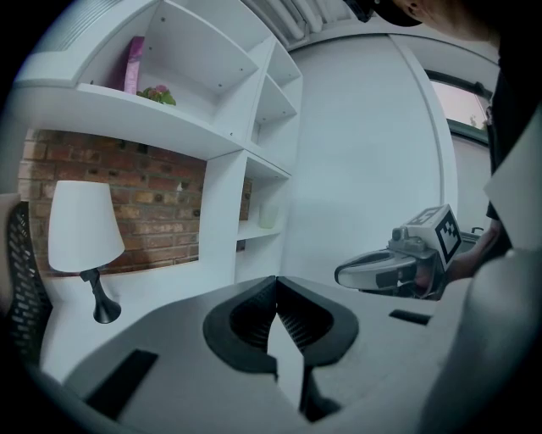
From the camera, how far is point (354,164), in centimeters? Roughly 53.8 centimeters
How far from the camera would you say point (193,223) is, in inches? Roughly 20.8 inches
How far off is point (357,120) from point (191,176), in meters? Roughly 0.869 meters
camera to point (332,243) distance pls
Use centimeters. Roughly 59.4 centimeters
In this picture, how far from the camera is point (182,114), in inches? Roughly 7.0 inches
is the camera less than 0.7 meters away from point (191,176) Yes
